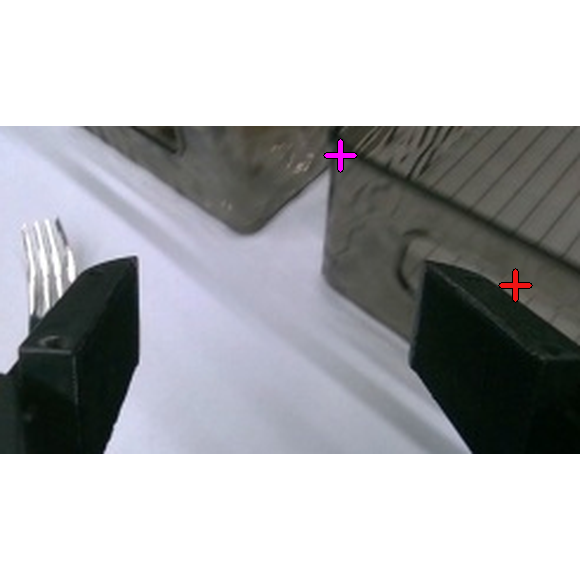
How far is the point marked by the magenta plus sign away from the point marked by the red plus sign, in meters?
~0.061m
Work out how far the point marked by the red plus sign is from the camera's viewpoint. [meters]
It's about 0.147m away.
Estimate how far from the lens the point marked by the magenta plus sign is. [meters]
Roughly 0.157m.
